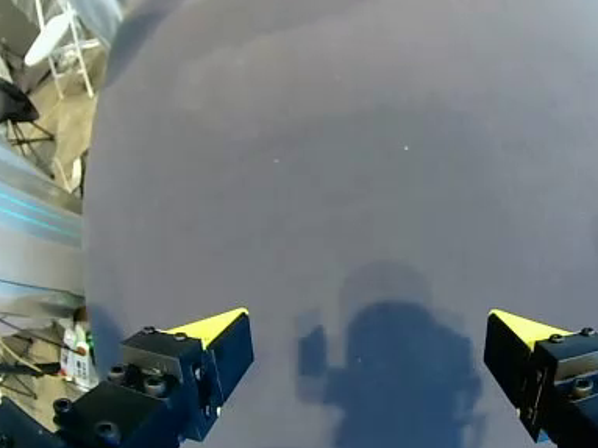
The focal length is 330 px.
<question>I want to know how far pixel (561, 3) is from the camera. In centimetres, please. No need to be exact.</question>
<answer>24 cm</answer>
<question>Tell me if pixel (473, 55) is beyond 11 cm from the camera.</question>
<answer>Yes</answer>
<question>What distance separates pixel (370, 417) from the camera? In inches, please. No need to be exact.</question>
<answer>8 in</answer>
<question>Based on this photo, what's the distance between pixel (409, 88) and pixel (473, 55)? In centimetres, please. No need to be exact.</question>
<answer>8 cm</answer>
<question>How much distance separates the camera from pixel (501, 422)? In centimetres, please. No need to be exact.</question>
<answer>19 cm</answer>
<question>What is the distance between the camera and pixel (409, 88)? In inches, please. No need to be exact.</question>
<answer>10 in</answer>
